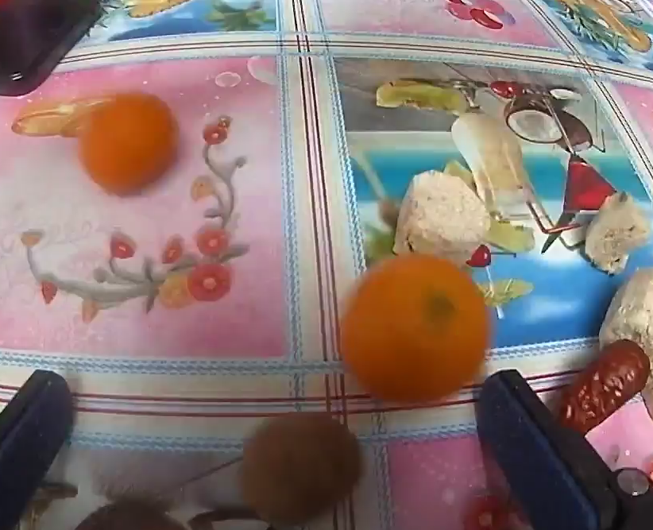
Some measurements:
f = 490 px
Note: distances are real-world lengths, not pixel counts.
Q1. Judging from the image, how far is the spot at (374, 233) from the spot at (435, 32)?
A1. In the real scene, the spot at (374, 233) and the spot at (435, 32) are separated by 12.6 cm, point to point.

Q2. Judging from the image, how far is the spot at (357, 270) from the spot at (481, 255)?
A2. In the real scene, the spot at (357, 270) and the spot at (481, 255) are separated by 3.9 cm, point to point.

Q3. Judging from the image, how far is the spot at (476, 67) from the spot at (465, 264)?
A3. In the real scene, the spot at (476, 67) and the spot at (465, 264) are separated by 10.6 cm, point to point.

Q4. Relative to the camera, is the spot at (374, 233) farther off than the spot at (435, 32)?
A4. no

Q5. does the spot at (635, 303) sit further than 23 cm away from the lens
A5. no

Q6. From the camera's point of view, which is nearer: the spot at (476, 67) or the spot at (357, 270)?
A6. Between the spot at (476, 67) and the spot at (357, 270), the one that comes first in depth is the spot at (357, 270).

